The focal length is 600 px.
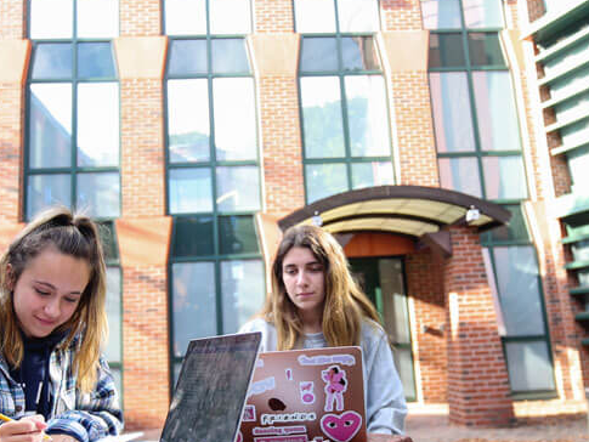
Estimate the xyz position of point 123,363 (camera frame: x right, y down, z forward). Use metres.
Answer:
(-2.92, 2.43, 9.89)

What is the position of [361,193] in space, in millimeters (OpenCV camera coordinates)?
(932, -364, 8707)

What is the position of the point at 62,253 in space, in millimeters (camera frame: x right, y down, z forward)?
(-851, 122, 2155)

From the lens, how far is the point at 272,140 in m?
11.0

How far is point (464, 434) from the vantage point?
8530 mm

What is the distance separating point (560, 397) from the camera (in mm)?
10310

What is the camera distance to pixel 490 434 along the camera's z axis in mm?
8512

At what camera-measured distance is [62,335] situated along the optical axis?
2.25 m

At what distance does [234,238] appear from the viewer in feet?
35.2

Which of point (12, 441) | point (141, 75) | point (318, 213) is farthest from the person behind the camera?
point (141, 75)

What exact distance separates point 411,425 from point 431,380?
81.7 inches

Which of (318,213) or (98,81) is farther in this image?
(98,81)

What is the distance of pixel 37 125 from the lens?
10.9 meters

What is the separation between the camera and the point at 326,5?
11942 mm

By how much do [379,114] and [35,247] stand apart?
9.79m

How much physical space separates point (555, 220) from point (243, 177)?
566 cm

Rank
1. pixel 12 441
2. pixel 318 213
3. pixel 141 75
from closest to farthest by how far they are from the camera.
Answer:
pixel 12 441
pixel 318 213
pixel 141 75

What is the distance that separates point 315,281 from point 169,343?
24.4 feet

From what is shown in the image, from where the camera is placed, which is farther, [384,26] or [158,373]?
[384,26]

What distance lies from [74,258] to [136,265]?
27.3 feet

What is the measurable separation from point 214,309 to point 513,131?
21.3 feet

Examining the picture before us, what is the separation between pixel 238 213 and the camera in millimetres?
10812

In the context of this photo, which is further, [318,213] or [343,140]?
[343,140]
